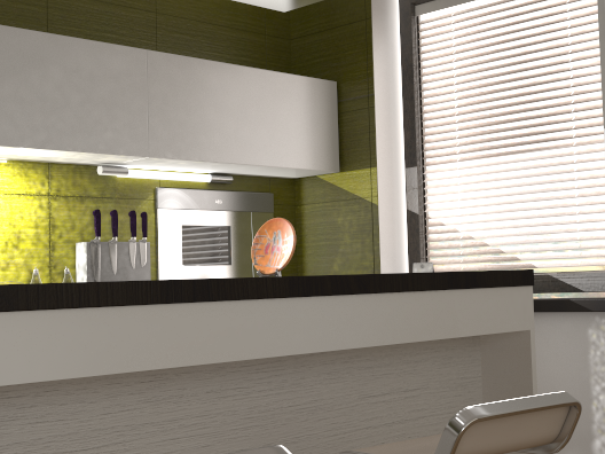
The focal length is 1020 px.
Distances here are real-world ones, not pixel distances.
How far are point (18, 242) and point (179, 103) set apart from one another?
827mm

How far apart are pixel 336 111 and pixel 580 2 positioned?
9.50 m

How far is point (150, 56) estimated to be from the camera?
4.11 m

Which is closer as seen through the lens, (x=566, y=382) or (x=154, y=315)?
(x=154, y=315)

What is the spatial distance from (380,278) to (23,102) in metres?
1.65

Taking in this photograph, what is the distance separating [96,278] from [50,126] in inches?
25.6

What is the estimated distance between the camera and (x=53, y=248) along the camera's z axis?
415 centimetres

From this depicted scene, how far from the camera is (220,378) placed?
8.67 ft

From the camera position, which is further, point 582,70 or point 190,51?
point 582,70

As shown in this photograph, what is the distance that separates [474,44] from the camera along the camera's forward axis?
1316 centimetres

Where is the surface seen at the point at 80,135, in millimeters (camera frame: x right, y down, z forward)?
(-821, -340, 3876)

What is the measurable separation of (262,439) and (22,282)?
5.52 ft

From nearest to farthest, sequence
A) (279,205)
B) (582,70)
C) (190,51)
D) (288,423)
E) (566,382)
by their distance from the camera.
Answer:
(288,423) → (566,382) → (190,51) → (279,205) → (582,70)

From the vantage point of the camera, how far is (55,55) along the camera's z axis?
3.82 m

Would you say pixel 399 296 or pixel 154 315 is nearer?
pixel 154 315

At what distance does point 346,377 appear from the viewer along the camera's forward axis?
295 cm

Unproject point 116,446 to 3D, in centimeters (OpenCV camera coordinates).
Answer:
(-43, 51, 243)

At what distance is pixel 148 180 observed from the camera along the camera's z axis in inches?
176

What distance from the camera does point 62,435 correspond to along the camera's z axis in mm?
2335

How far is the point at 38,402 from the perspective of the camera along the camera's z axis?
230 centimetres

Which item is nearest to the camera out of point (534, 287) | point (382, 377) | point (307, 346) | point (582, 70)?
point (307, 346)

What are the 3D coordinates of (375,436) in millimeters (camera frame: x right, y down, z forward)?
(217, 619, 3013)

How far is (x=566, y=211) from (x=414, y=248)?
2.66 feet
